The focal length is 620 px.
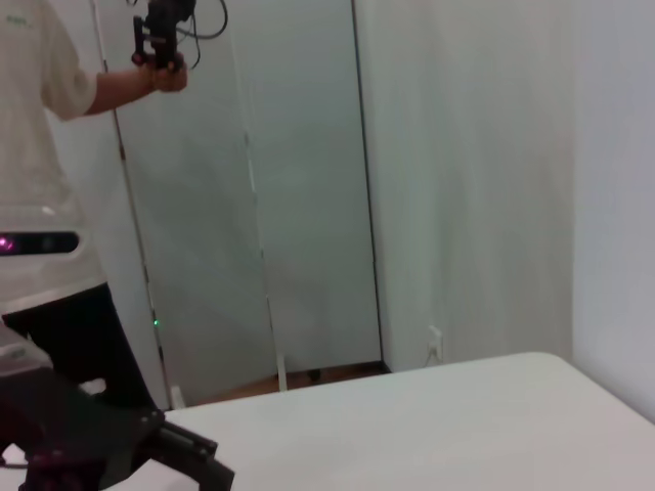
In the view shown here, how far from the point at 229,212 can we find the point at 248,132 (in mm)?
238

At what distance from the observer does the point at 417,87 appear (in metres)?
1.25

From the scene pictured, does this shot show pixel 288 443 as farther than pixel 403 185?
No

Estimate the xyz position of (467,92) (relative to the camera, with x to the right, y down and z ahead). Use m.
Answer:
(0.225, -0.263, 1.056)

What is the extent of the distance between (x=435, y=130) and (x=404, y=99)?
15.4 centimetres

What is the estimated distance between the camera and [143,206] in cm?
174.1

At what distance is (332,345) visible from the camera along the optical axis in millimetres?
1887

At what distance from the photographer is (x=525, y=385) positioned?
66.6 cm

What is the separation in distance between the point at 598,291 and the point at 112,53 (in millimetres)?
1378

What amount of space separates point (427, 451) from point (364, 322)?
51.25 inches

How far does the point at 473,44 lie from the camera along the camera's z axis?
100.8cm

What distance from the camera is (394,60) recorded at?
4.386 ft

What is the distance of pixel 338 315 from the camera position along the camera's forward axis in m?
1.86

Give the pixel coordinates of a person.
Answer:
(51, 194)

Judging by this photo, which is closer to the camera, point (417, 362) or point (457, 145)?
point (457, 145)

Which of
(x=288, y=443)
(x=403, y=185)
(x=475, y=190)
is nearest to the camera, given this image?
(x=288, y=443)

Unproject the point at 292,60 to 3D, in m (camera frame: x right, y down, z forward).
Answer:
(-0.110, -0.485, 1.615)

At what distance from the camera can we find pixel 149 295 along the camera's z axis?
1817mm
